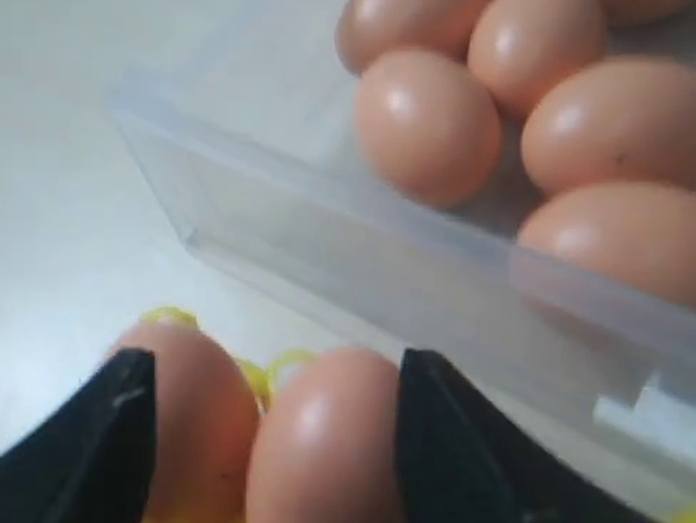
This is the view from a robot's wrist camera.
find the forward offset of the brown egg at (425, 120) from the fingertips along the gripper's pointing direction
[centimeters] 10.7 centimeters.
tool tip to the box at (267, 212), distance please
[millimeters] 100 millimeters.
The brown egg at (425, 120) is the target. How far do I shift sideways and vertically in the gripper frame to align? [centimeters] Right: 4.5 centimeters; up: 2.4 centimeters.
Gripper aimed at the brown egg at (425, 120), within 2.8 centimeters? No.
